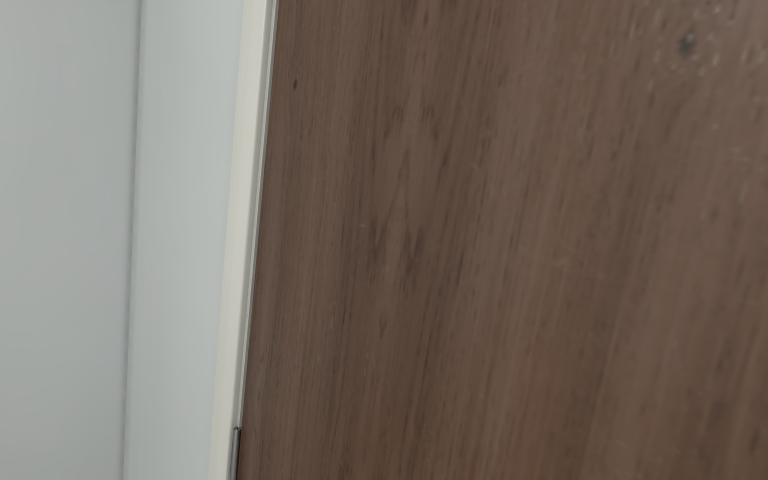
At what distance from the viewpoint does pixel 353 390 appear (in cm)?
40.8

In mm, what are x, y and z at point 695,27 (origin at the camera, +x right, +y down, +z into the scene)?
(164, -112, 213)

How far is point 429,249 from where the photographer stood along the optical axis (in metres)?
0.338

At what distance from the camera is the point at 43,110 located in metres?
0.781

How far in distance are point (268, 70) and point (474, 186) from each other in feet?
1.108

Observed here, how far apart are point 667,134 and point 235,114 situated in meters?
0.487

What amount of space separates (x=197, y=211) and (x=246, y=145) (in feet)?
0.685

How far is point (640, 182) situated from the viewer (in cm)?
23.2

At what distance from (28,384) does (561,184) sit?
3.601 feet

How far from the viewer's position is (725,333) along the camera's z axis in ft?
0.679

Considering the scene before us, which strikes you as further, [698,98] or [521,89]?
[521,89]

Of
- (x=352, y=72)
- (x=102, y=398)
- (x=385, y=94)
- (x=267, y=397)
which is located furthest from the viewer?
(x=102, y=398)

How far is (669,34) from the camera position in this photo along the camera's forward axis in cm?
22.1

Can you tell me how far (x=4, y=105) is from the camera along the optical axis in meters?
0.742

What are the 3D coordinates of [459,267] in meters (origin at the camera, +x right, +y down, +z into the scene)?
(0.059, 0.022, 0.318)

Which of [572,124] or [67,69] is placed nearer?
[572,124]

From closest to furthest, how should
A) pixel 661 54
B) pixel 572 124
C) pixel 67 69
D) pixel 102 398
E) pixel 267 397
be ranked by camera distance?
pixel 661 54 < pixel 572 124 < pixel 267 397 < pixel 67 69 < pixel 102 398

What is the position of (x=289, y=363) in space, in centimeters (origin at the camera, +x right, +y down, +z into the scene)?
(-11.4, 14.9, 48.9)

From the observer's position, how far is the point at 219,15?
59.9cm

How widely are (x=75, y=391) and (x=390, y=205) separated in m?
0.966

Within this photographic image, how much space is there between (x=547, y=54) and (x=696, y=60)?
0.083m

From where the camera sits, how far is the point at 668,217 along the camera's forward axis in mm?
223

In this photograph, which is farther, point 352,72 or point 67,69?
point 67,69
